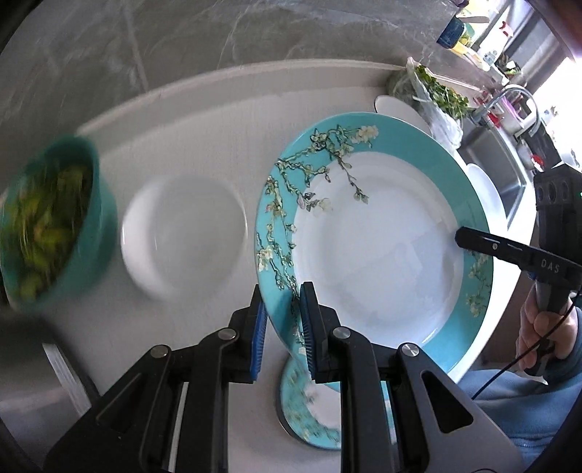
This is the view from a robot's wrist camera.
Query: Which is the far one, the blossom plate at <378, 247> or the shallow white dish at <184, 233>? Answer in a sentence.
Result: The shallow white dish is farther.
Query: the depth at the spot at pixel <437, 293> (meters)? Tell me briefly.
Result: 0.15 m or so.
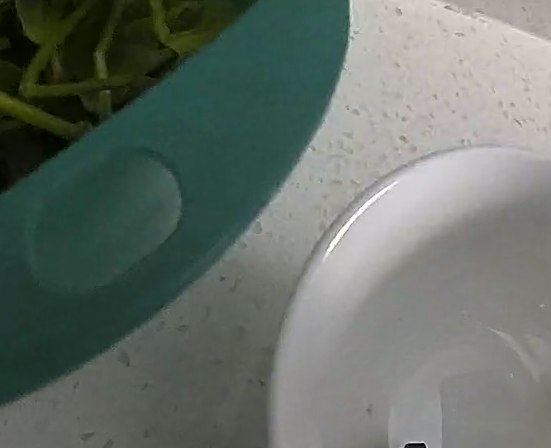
Query: Which is the far one, the spot at pixel <295, 214> or the spot at pixel <472, 336>? Answer in a sentence.
Result: The spot at pixel <295, 214> is farther.
Query: the depth at the spot at pixel <531, 374> (meters)? Tell me briefly.
Result: 0.13 m or so.
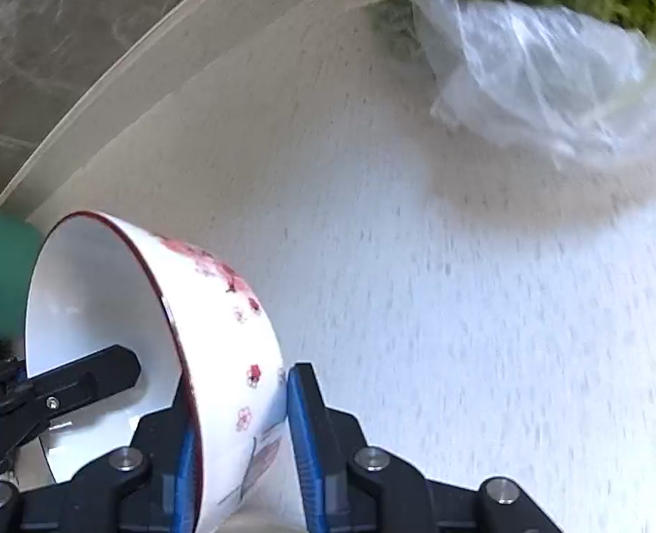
Query: Which is the far one, the counter at <456, 284> or the spot at pixel <126, 416>? Answer in a sentence.
Result: The counter at <456, 284> is farther.
Query: the depth at the spot at pixel <285, 465> (meters)? Tell me briefly.
Result: 0.25 m or so.
